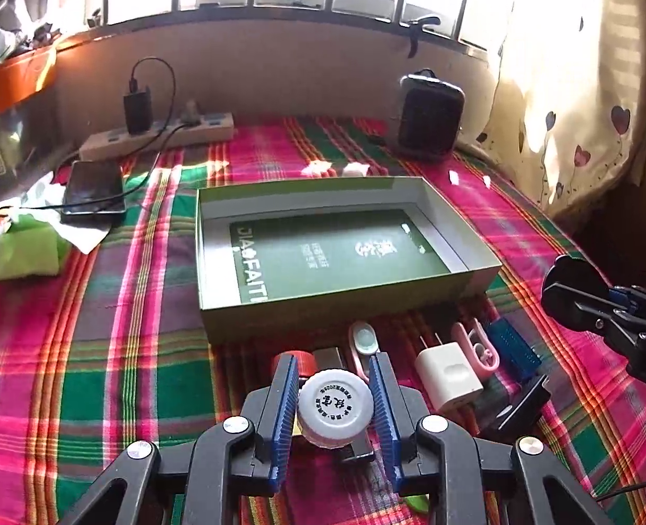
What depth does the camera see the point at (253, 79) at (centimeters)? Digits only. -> 51.9
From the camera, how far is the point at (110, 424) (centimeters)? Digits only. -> 14.8
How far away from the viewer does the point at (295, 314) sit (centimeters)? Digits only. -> 20.4
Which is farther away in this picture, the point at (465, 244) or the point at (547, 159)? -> point at (547, 159)
